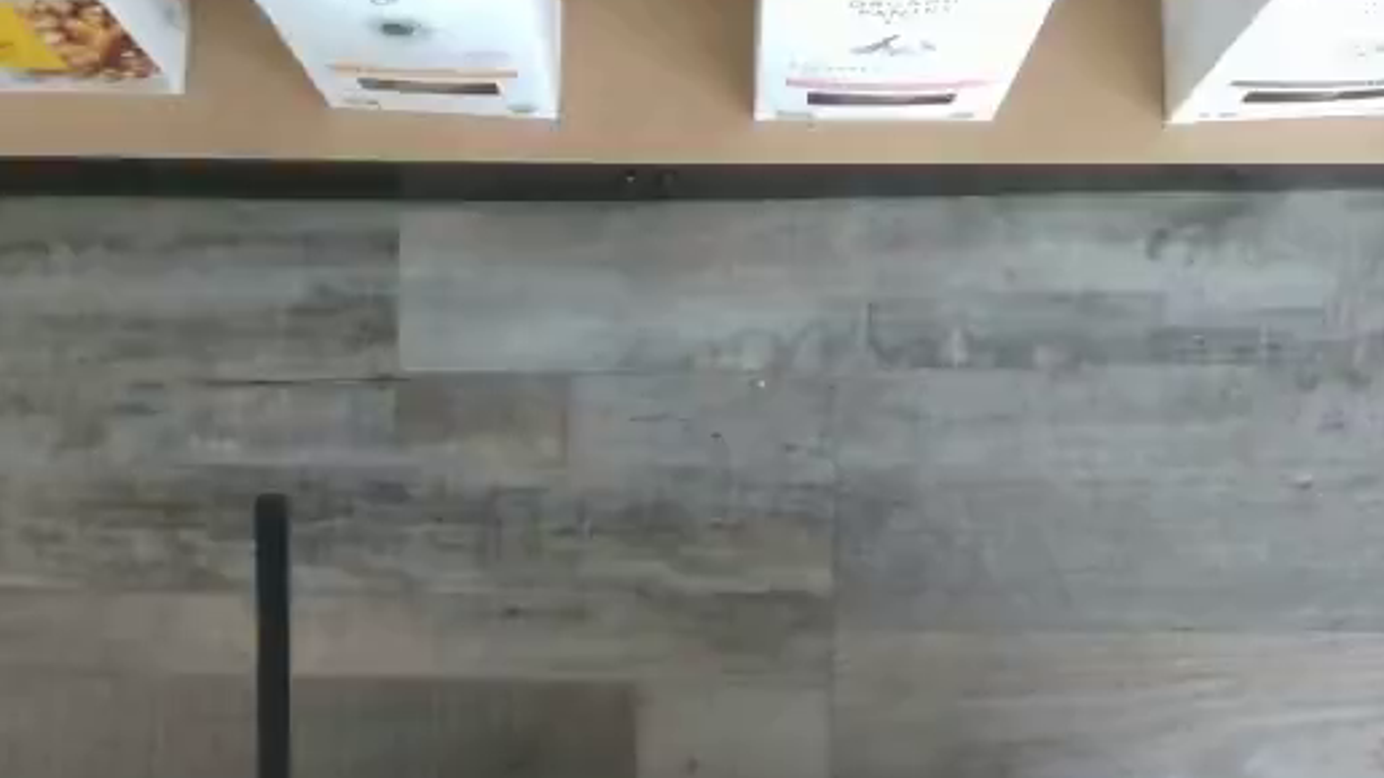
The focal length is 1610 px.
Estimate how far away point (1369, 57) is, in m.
0.715
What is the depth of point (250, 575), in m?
0.919
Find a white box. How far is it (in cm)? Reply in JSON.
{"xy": [862, 38], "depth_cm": 70.1}
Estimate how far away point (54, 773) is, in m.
0.927
